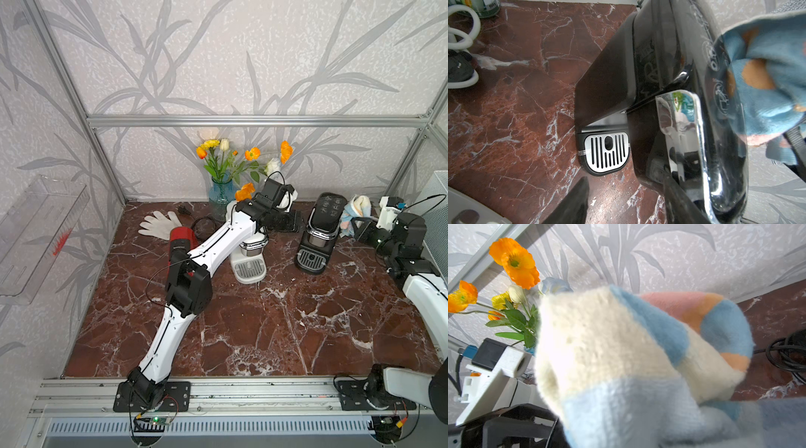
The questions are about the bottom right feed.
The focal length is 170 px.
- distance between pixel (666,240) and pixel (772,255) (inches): 9.6
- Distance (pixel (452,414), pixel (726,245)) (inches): 41.3
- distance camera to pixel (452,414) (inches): 27.9
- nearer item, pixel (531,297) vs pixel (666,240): pixel (666,240)
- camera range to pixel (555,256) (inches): 17.6
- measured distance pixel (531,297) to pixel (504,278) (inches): 3.0
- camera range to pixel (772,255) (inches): 14.1
